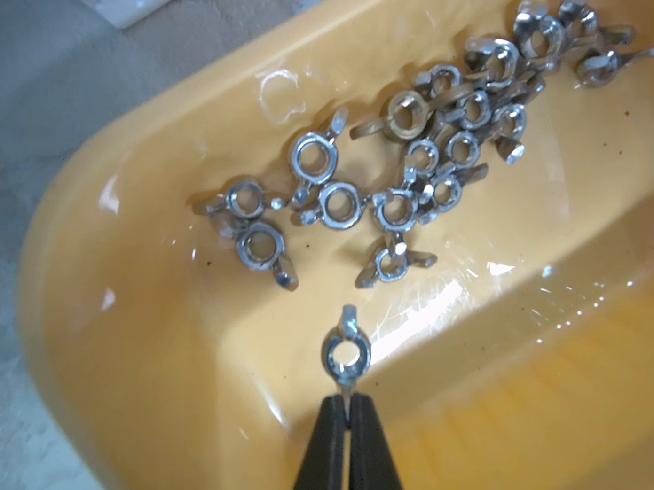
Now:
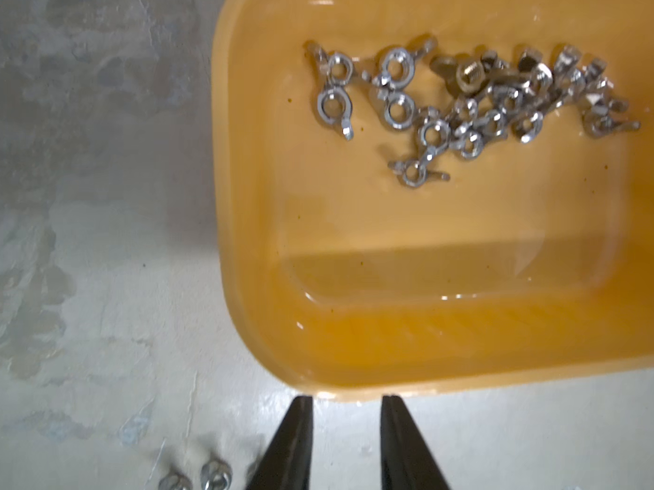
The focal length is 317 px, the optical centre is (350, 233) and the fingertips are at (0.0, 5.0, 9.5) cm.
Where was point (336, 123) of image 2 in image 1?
[272, 266]
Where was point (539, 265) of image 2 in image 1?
[584, 274]
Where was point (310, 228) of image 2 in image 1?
[301, 383]
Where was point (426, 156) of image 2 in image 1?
[397, 238]
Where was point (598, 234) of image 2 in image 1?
[643, 198]
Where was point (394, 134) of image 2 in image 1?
[348, 230]
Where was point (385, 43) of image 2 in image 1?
[285, 136]
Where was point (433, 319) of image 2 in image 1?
[482, 406]
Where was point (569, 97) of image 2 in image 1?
[550, 70]
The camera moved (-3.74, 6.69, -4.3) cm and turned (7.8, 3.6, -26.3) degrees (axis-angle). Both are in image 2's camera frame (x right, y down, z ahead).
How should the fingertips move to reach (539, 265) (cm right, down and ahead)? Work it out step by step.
In image 1: (584, 274)
Lens distortion: small
Corrected for the turn = (584, 274) rotated by (-7.8, -3.6, 26.3) degrees = (514, 412)
Parallax in y = 412 - 265 = 147 px
Pixels from centre = 412 - 233 = 179 px
Depth = (focal length × move down - pixels from centre × move ahead) / parallax = (317 × 6.69 - 179 × (-4.3)) / 147 = (2120.73 - (-769.7)) / 147 = 2890.43 / 147 = 19.7 cm
Right of the camera = (x - centre x) × depth / focal length = (539 - 350) × 19.7 / 317 = 11.7 cm
Down from the camera = (y - centre y) × depth / focal length = (265 - 233) × 19.7 / 317 = 2.0 cm
From the fingertips = (right, down, depth) - fingertips = (11.7, 2.0, 19.7) - (0.0, 5.0, 9.5) = (11.7, -3.0, 10.2) cm
Would the fingertips close on that exact spot? no
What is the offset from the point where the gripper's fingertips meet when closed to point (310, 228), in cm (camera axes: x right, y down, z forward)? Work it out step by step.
In image 1: (301, 383)
Lens distortion: small
Corrected for the turn = (301, 383) rotated by (-7.8, -3.6, 26.3) degrees = (199, 395)
Parallax in y = 395 - 228 = 167 px
Pixels from centre = 395 - 233 = 162 px
Depth = (focal length × move down - pixels from centre × move ahead) / parallax = (317 × 6.69 - 162 × (-4.3)) / 167 = (2120.73 - (-696.6)) / 167 = 2817.33 / 167 = 16.9 cm
Right of the camera = (x - centre x) × depth / focal length = (310 - 350) × 16.9 / 317 = -2.1 cm
Down from the camera = (y - centre y) × depth / focal length = (228 - 233) × 16.9 / 317 = -0.3 cm
From the fingertips = (right, down, depth) - fingertips = (-2.1, -0.3, 16.9) - (0.0, 5.0, 9.5) = (-2.1, -5.3, 7.4) cm
Would the fingertips close on that exact spot? no
